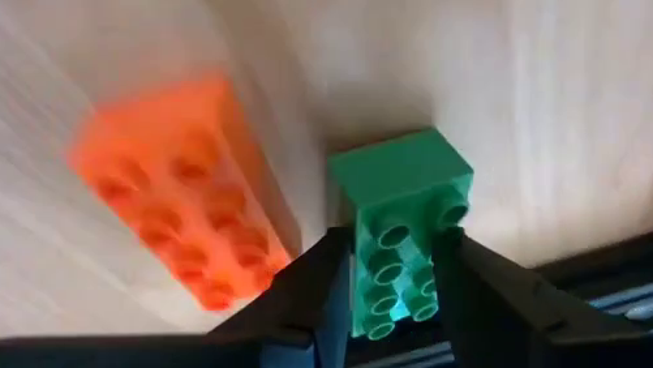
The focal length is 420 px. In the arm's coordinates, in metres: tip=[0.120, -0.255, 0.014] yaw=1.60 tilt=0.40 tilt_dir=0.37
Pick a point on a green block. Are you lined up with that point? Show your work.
Green block: at (396, 242)
Spot straight below the gripper: (390, 243)
Error right in the image ≈ 0.000 m
Error up in the image ≈ 0.007 m
Image right, in the arm's axes = (cos(yaw), sin(yaw)) = (cos(1.60), sin(1.60)) = (-0.029, 1.000)
Image up, in the arm's axes = (-sin(yaw), cos(yaw)) = (-1.000, -0.029)
Move = error right * image right + error up * image up = 0.000 * (-0.029, 1.000) + 0.007 * (-1.000, -0.029) = (-0.007, 0.000) m
New position = tip + move = (0.120, -0.255) + (-0.007, 0.000) = (0.113, -0.255) m
Distance to move = sqrt((-0.007)^2 + 0.000^2) = 0.007 m
Lined up (within 0.02 m)? 0.007 < 0.02, so yes
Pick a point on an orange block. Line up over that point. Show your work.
Orange block: at (179, 189)
Spot straight below the gripper: (390, 243)
Error right in the image ≈ -0.046 m
Error up in the image ≈ 0.023 m
Image right, in the arm's axes = (cos(yaw), sin(yaw)) = (cos(1.60), sin(1.60)) = (-0.029, 1.000)
Image up, in the arm's axes = (-sin(yaw), cos(yaw)) = (-1.000, -0.029)
Move = error right * image right + error up * image up = -0.046 * (-0.029, 1.000) + 0.023 * (-1.000, -0.029) = (-0.022, -0.047) m
New position = tip + move = (0.120, -0.255) + (-0.022, -0.047) = (0.098, -0.302) m
Distance to move = sqrt((-0.022)^2 + (-0.047)^2) = 0.052 m
Lined up to begin with (within 0.02 m)? 0.052 >= 0.02, so no
